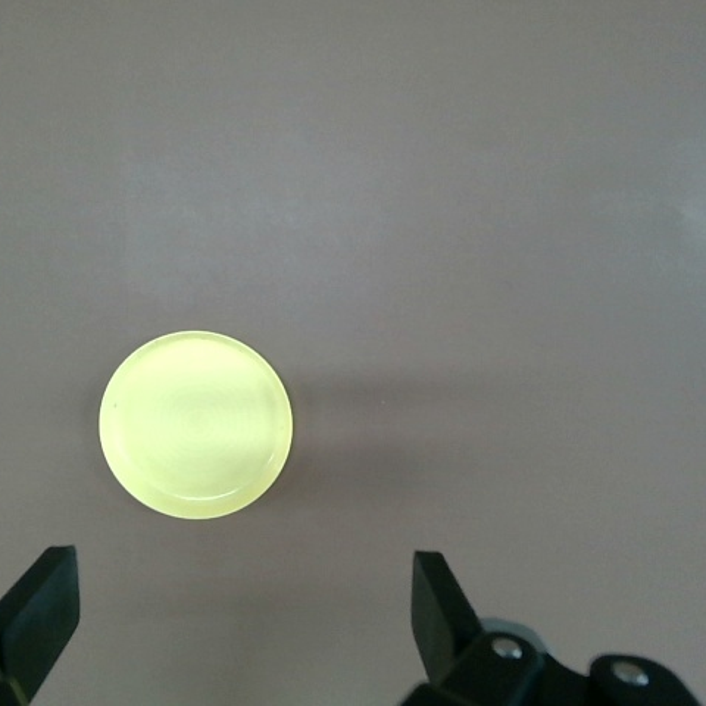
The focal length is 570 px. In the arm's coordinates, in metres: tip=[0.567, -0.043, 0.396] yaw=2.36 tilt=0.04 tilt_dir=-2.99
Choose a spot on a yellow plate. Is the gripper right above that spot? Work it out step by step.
Yellow plate: pixel (197, 424)
Spot straight below the gripper: (264, 381)
Offset right in the image: about -0.065 m
Offset up in the image: about -0.042 m
Image right, in the arm's axes = (cos(yaw), sin(yaw)) = (cos(2.36), sin(2.36)) = (-0.710, 0.704)
Image up, in the arm's axes = (-sin(yaw), cos(yaw)) = (-0.704, -0.710)
Move = offset right * image right + offset up * image up = -0.065 * (-0.710, 0.704) + (-0.042) * (-0.704, -0.710) = (0.076, -0.016) m
Target = tip + move = (0.567, -0.043) + (0.076, -0.016) = (0.643, -0.059) m
Distance to move = sqrt(0.076^2 + (-0.016)^2) = 0.078 m
Lined up (within 0.02 m)? 0.078 >= 0.02, so no
